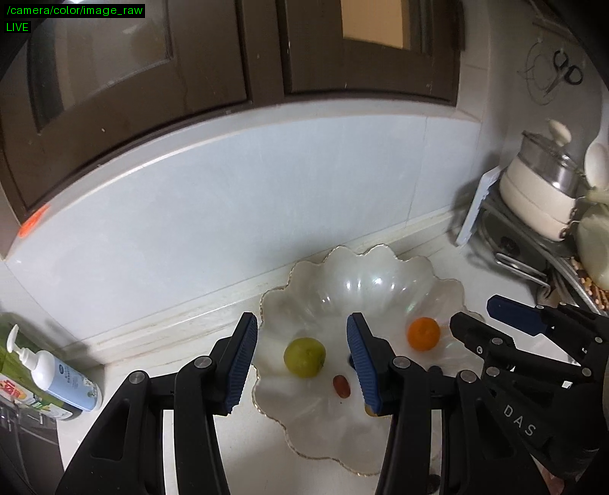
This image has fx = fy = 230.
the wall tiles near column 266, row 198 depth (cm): 23.7
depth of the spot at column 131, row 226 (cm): 18.5
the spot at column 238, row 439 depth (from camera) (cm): 20.9
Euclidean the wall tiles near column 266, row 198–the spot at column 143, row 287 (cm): 18.4
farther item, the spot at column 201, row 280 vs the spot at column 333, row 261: spot at column 333, row 261
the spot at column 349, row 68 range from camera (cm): 22.2
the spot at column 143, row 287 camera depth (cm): 23.6
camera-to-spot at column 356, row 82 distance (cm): 23.9
